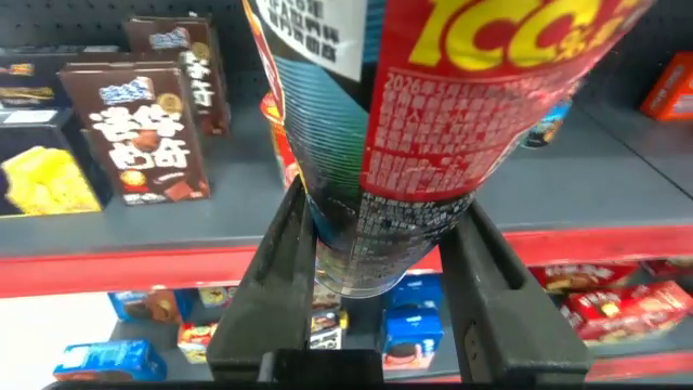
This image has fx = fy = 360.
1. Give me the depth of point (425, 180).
6cm
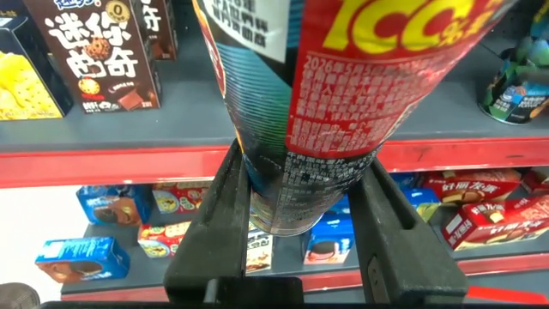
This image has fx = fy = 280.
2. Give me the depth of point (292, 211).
10cm
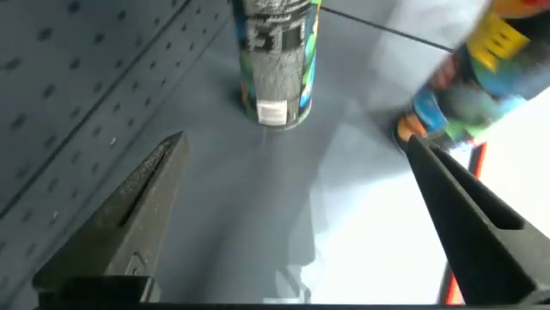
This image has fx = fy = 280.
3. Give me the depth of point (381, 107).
28cm
